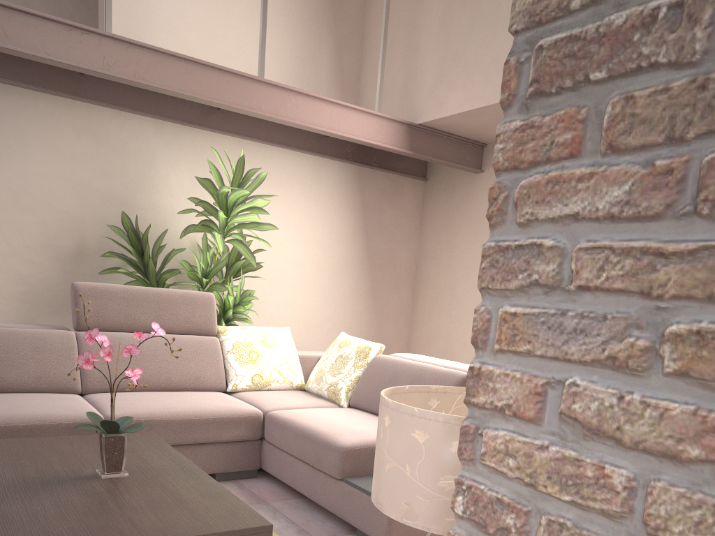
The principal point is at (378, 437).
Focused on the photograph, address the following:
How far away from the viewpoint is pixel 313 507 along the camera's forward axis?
3037 mm

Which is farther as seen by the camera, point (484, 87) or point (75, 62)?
point (484, 87)

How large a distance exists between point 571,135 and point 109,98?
423 cm

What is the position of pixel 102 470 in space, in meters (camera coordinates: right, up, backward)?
(-0.93, -0.11, -2.12)

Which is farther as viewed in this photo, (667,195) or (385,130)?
(385,130)

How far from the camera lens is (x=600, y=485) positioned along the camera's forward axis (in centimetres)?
70

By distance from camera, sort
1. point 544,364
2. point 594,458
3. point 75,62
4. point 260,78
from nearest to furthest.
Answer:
point 594,458 < point 544,364 < point 75,62 < point 260,78

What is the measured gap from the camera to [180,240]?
4.47m

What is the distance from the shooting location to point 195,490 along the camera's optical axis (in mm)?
2044

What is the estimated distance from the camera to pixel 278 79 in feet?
15.4

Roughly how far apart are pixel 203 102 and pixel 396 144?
139 cm

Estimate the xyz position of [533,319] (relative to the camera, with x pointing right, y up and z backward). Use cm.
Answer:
(19, 14, -77)

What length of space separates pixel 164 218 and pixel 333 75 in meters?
1.81

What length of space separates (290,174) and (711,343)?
474cm

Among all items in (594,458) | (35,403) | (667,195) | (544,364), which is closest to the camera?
(667,195)

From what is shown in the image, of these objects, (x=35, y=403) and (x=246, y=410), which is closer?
(x=35, y=403)

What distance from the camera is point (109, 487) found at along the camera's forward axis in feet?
6.57

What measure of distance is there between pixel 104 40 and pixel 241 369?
72.9 inches

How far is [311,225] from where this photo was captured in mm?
5013

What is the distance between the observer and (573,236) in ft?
2.37

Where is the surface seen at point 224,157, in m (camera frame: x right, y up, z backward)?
(-1.10, 1.99, -4.51)

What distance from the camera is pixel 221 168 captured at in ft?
14.8

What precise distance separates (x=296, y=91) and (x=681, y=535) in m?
4.11
